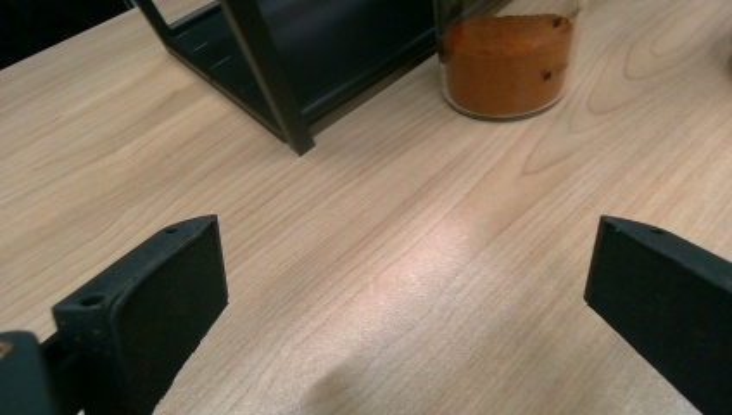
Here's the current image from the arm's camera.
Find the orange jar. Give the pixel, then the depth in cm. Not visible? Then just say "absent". x=506, y=66, 16.5 cm
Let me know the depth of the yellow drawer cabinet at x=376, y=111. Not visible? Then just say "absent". absent
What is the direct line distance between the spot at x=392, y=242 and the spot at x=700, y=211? 11.3 cm
